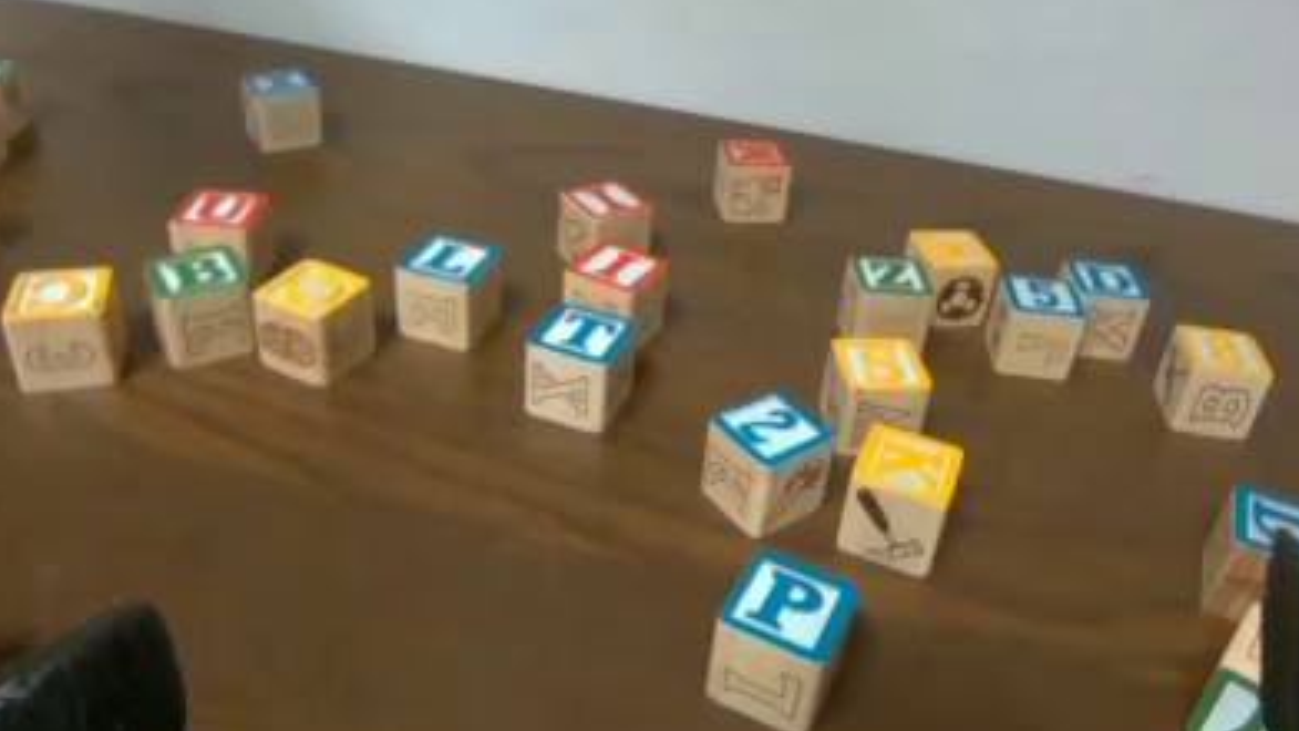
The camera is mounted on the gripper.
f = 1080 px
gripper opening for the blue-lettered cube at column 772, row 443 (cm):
4.4
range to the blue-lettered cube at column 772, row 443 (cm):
33.3
